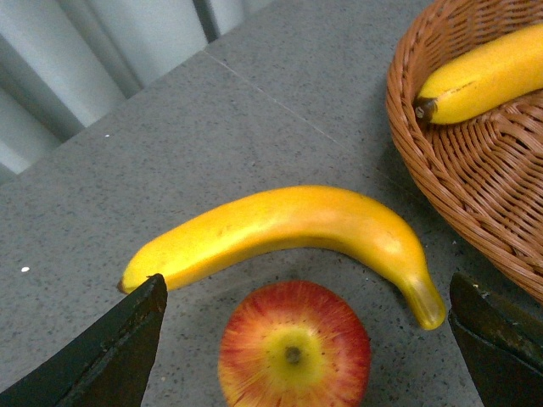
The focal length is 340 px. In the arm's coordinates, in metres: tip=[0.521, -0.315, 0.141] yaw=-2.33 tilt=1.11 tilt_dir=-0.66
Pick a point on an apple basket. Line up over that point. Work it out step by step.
Apple basket: pixel (476, 167)
Spot straight below the gripper: (311, 320)
Offset right in the picture: about 0.112 m
Offset up in the picture: about 0.109 m
Picture right, in the arm's axes = (cos(yaw), sin(yaw)) = (cos(-2.33), sin(-2.33)) = (-0.688, -0.725)
Picture up, in the arm's axes = (-sin(yaw), cos(yaw)) = (0.725, -0.688)
Move = offset right * picture right + offset up * picture up = 0.112 * (-0.688, -0.725) + 0.109 * (0.725, -0.688) = (0.002, -0.156) m
Goal = tip + move = (0.521, -0.315) + (0.002, -0.156) = (0.523, -0.471) m
Distance to move = sqrt(0.002^2 + (-0.156)^2) = 0.156 m
Lined up before the move (within 0.02 m)? 0.156 >= 0.02, so no
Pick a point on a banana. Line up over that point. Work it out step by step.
Banana: pixel (501, 71)
Spot straight below the gripper: (311, 320)
Offset right in the picture: about 0.126 m
Offset up in the picture: about 0.151 m
Picture right, in the arm's axes = (cos(yaw), sin(yaw)) = (cos(-2.33), sin(-2.33)) = (-0.688, -0.725)
Picture up, in the arm's axes = (-sin(yaw), cos(yaw)) = (0.725, -0.688)
Move = offset right * picture right + offset up * picture up = 0.126 * (-0.688, -0.725) + 0.151 * (0.725, -0.688) = (0.023, -0.195) m
Goal = tip + move = (0.521, -0.315) + (0.023, -0.195) = (0.544, -0.510) m
Distance to move = sqrt(0.023^2 + (-0.195)^2) = 0.196 m
Lined up before the move (within 0.02 m)? 0.196 >= 0.02, so no
